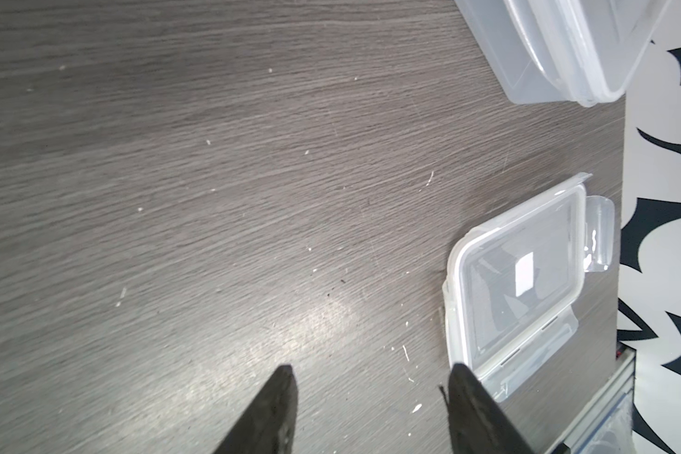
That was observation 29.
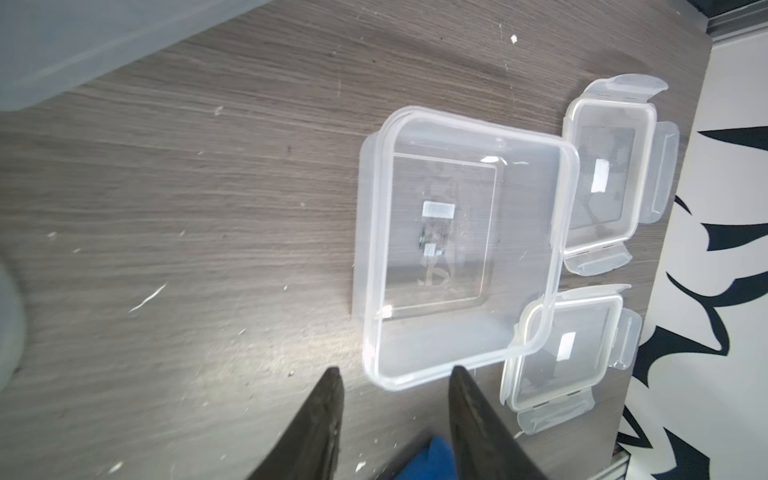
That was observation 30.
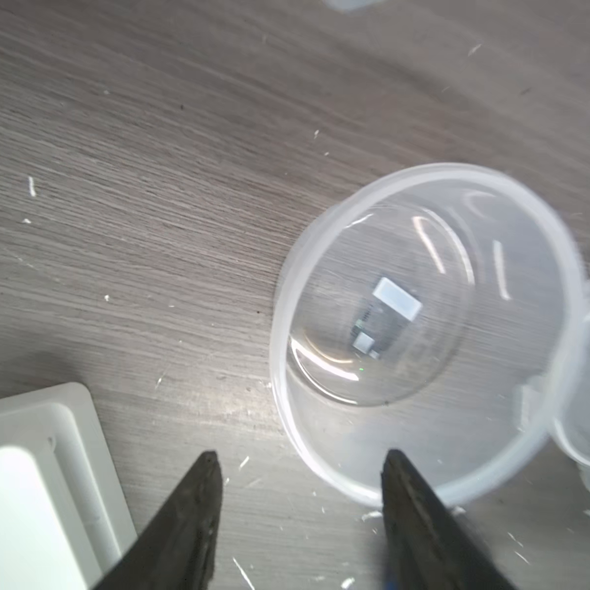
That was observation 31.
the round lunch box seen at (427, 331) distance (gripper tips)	17 centimetres.
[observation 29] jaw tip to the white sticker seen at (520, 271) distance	28 centimetres.
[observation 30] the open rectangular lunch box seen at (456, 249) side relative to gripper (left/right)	Right.
